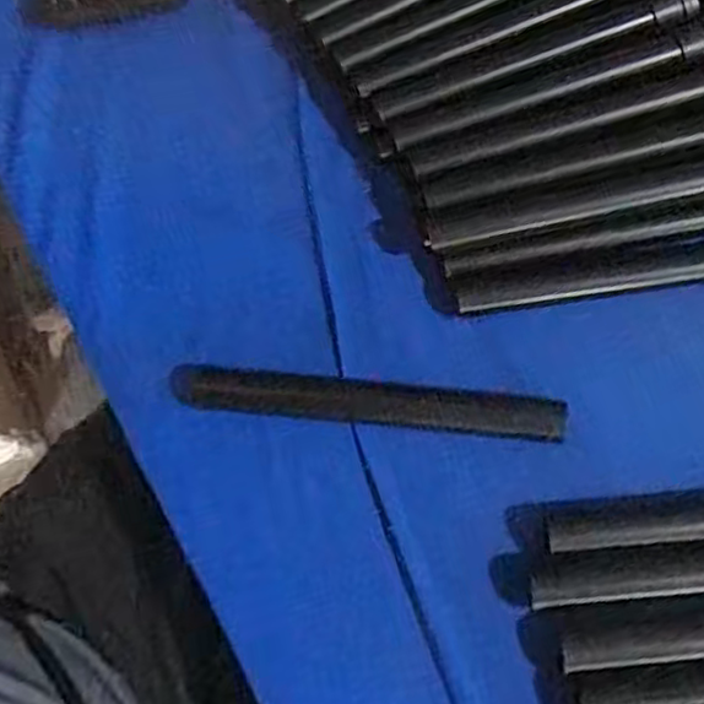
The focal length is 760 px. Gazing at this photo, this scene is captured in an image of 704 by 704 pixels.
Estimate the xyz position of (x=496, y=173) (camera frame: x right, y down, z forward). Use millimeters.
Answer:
(94, -116, 475)

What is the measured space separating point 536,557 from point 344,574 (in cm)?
10.7

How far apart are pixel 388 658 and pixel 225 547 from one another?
109mm

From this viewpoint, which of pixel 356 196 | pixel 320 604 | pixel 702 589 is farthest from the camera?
pixel 356 196

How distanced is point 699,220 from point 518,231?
124 millimetres

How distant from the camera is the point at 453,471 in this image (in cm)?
45.8

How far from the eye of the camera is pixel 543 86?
0.484m

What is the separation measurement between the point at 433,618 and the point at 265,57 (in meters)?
0.388

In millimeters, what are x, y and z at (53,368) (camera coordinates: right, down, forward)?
(-430, 10, 1244)

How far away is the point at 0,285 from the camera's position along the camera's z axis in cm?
122.7

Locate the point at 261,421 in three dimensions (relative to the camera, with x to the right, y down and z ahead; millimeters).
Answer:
(-49, 37, 480)

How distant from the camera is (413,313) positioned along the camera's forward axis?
49.3 centimetres

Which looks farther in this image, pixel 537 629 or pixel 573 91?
pixel 573 91

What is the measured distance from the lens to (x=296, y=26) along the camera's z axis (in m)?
0.528

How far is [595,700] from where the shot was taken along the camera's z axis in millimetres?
413

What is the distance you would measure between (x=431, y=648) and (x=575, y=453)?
0.129 meters

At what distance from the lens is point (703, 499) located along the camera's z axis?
0.434 metres

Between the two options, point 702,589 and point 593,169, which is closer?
point 702,589

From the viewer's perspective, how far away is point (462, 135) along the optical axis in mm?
485

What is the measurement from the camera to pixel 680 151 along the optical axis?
0.455m

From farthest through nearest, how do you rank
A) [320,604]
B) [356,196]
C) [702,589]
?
[356,196], [320,604], [702,589]

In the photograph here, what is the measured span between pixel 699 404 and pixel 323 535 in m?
0.239
